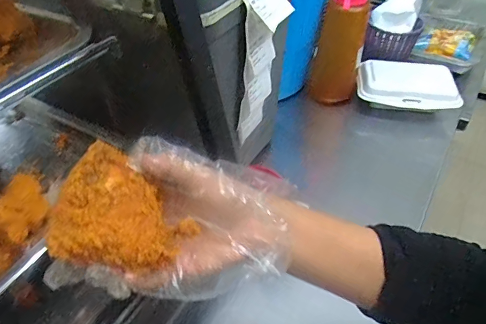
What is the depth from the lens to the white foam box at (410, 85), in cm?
77.0
